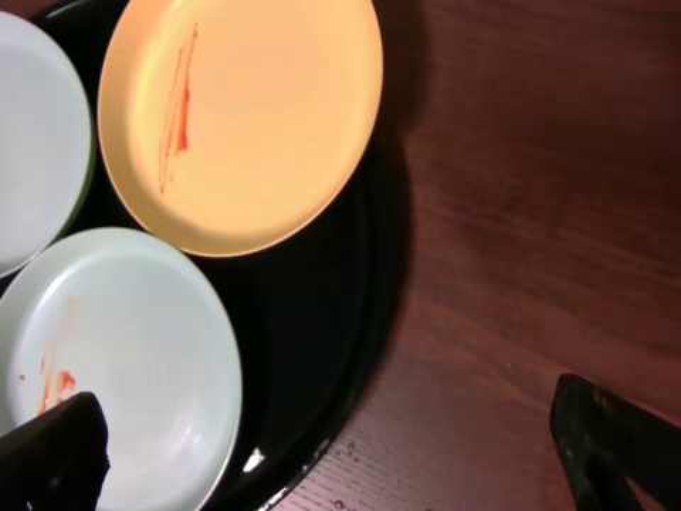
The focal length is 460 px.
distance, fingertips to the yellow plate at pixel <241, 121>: 8.4 in.
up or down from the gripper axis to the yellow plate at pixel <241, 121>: Up.
